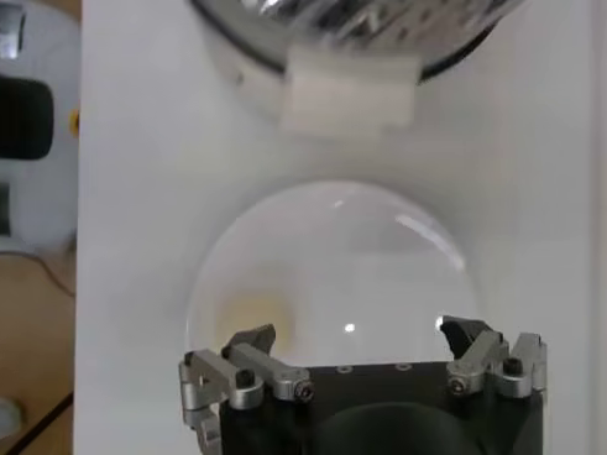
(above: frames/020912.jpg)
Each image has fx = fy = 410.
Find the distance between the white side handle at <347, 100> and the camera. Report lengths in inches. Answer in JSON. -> {"answer_in": 11.0}
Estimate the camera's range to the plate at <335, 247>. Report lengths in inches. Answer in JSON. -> {"answer_in": 18.2}
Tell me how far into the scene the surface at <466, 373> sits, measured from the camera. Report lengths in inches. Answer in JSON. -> {"answer_in": 5.7}
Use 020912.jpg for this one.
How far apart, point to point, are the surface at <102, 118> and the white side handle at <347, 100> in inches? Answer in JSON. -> {"answer_in": 11.6}
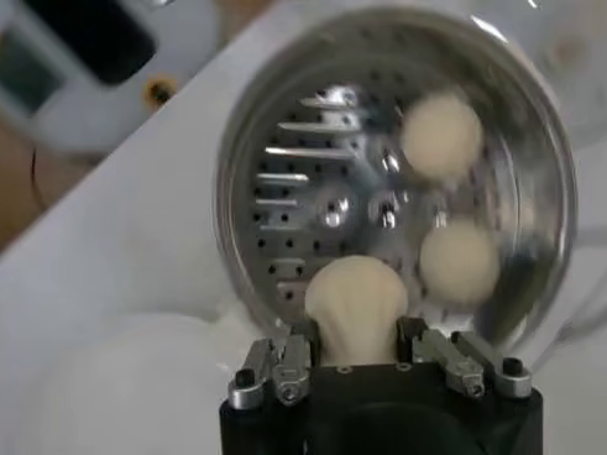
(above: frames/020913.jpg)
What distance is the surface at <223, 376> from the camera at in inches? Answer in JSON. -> {"answer_in": 19.8}
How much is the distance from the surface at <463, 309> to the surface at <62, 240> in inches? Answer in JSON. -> {"answer_in": 17.3}
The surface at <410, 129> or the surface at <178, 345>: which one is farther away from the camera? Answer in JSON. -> {"answer": "surface at <178, 345>"}
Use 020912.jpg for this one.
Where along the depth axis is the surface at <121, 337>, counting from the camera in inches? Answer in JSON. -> {"answer_in": 17.4}
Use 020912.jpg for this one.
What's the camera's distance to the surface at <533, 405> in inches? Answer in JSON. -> {"answer_in": 5.3}
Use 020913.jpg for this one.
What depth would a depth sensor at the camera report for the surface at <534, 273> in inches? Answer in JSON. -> {"answer_in": 13.2}
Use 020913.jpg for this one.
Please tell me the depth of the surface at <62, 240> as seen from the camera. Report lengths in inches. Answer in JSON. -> {"answer_in": 19.0}
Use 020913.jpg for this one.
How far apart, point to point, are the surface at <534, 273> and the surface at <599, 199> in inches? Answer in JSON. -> {"answer_in": 13.5}
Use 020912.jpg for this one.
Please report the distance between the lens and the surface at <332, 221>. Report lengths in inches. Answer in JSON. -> {"answer_in": 18.2}
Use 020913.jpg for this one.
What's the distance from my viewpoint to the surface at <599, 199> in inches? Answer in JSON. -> {"answer_in": 22.2}
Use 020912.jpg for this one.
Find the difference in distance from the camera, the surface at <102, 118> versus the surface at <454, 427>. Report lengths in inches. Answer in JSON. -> {"answer_in": 12.6}
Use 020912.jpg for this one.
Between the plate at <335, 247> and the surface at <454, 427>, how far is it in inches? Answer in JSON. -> {"answer_in": 13.4}
